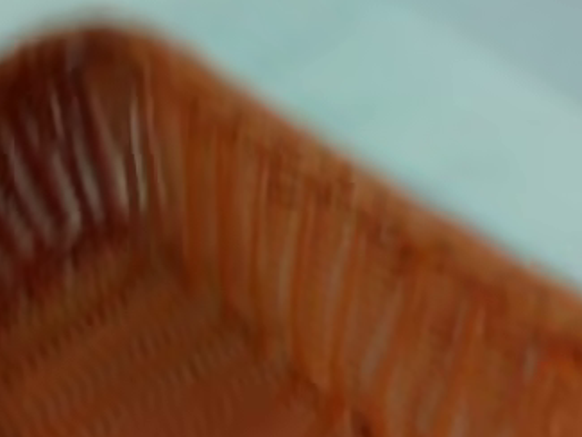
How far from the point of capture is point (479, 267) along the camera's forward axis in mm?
413

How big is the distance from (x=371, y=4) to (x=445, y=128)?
0.113 metres

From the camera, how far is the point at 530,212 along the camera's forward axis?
54.3cm

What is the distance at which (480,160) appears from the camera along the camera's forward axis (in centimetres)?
56.9

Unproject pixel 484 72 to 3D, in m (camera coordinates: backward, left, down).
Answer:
(-0.613, -0.107, -0.080)

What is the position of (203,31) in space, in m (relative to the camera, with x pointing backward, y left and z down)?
(-0.649, 0.052, -0.110)

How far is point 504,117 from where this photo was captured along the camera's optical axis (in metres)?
0.590

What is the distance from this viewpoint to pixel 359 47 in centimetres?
63.4

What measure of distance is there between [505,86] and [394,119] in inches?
2.55

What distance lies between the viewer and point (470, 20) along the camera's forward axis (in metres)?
0.621

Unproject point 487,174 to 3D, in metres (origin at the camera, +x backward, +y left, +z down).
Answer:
(-0.561, -0.100, -0.022)

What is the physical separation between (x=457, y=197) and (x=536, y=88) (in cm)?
9.1

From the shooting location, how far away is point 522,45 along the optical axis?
1.966ft

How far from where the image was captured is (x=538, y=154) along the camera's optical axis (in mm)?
570

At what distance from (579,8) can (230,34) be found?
19.9 centimetres

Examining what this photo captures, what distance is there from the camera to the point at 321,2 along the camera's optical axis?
0.663 meters
